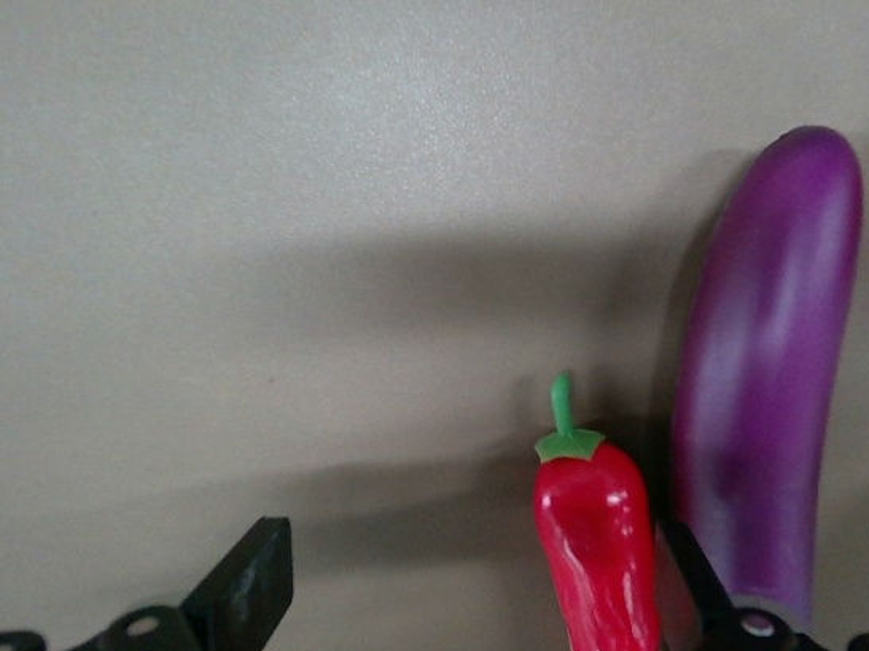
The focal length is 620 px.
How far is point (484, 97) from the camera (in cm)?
17.0
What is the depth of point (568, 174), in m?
0.175
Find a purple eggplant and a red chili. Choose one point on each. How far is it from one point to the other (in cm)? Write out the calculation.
Purple eggplant: pixel (769, 312), depth ≈ 14.9 cm
Red chili: pixel (592, 511), depth ≈ 16.6 cm
Offset in the image plane ≈ 6.8 cm
Depth offset = 16.6 - 14.9 = 1.7 cm
Straight-line distance = √(offset in the image plane² + depth offset²) = √(6.8² + 1.7²) = 7.0 cm
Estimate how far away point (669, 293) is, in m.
0.183
